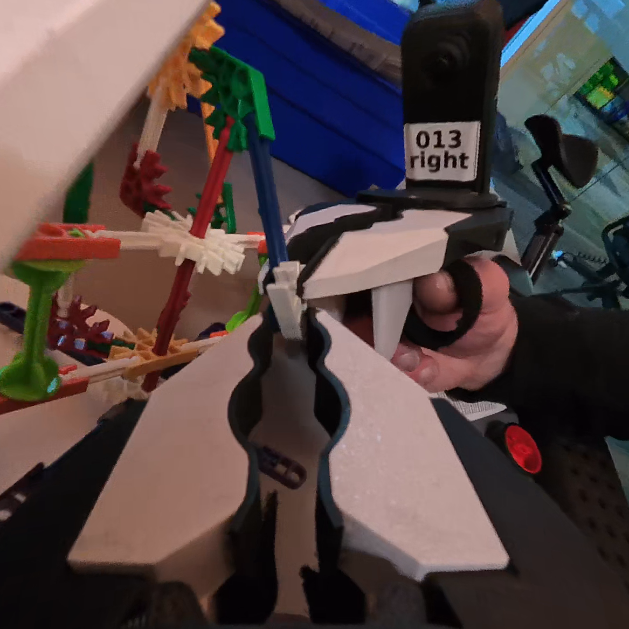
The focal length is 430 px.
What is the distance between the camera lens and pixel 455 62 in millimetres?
223

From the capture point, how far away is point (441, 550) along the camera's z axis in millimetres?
62

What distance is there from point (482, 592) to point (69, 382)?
123 millimetres

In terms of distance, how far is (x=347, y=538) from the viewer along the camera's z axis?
0.215ft

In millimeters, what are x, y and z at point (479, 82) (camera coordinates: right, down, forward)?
(76, -107, 223)

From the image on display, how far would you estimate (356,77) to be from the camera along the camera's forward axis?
1.123 feet

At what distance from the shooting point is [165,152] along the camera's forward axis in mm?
329

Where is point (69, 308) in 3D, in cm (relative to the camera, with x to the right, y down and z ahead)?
(-8.0, -0.1, 13.7)

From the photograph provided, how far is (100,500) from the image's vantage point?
67 millimetres

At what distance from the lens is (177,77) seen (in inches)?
5.25

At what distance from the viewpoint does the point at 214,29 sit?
5.31 inches

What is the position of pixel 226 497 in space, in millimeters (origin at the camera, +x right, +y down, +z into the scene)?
(-15, 31, 69)

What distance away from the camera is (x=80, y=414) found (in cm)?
18.8
